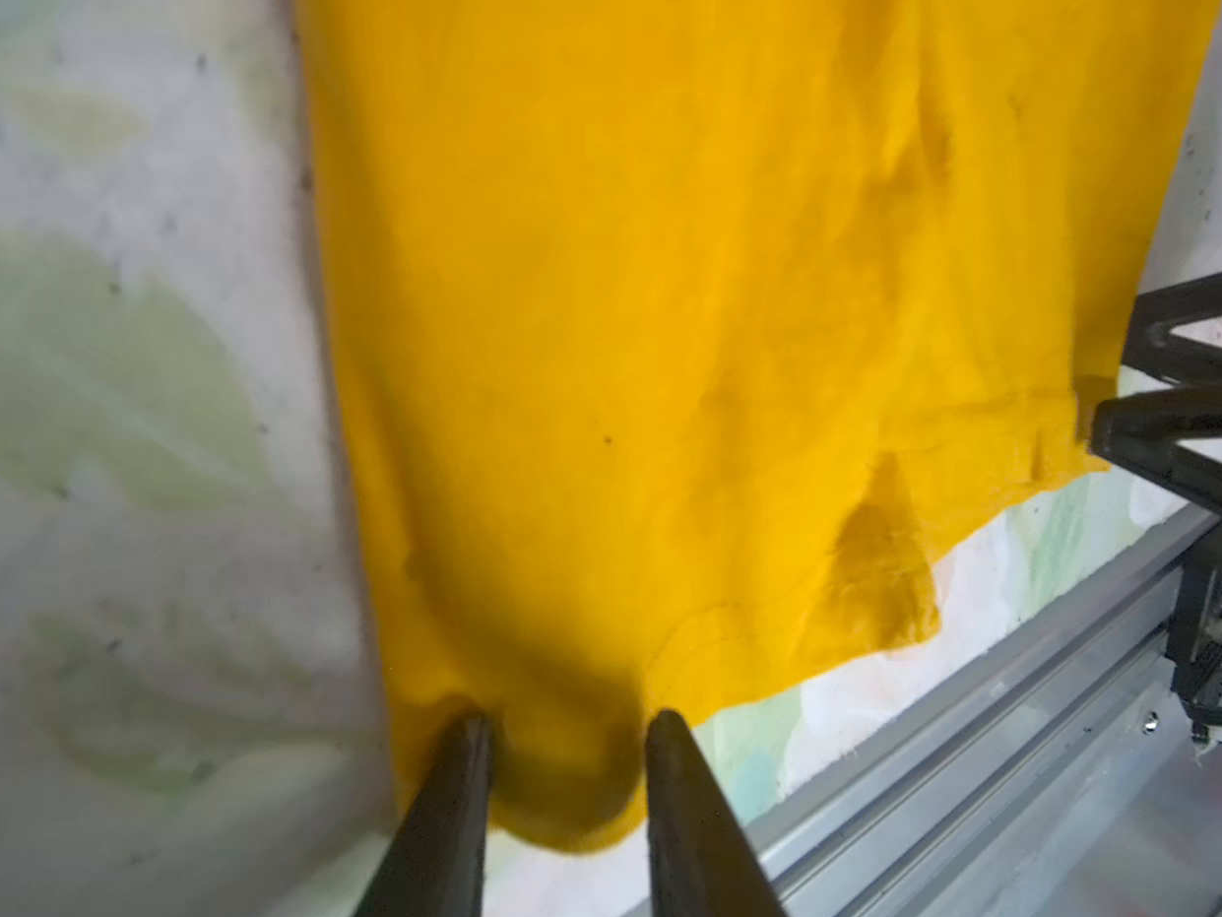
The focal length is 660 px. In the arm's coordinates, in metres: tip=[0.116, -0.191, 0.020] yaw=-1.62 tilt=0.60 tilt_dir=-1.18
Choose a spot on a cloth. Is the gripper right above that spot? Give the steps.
Cloth: at (748, 90)
Where the gripper would land: (555, 748)
Gap right in the image ≈ 0.033 m
Gap up in the image ≈ 0.087 m
Image right, in the arm's axes = (cos(yaw), sin(yaw)) = (cos(-1.62), sin(-1.62)) = (-0.049, -0.999)
Image up, in the arm's axes = (-sin(yaw), cos(yaw)) = (0.999, -0.049)
Move = gap right × image right + gap up × image up = 0.033 × (-0.049, -0.999) + 0.087 × (0.999, -0.049) = (0.085, -0.037) m
New position = tip + move = (0.116, -0.191) + (0.085, -0.037) = (0.201, -0.228) m
Distance to move = √(0.085² + (-0.037)²) = 0.093 m
Lined up (within 0.02 m)? 0.093 ≥ 0.02, so no
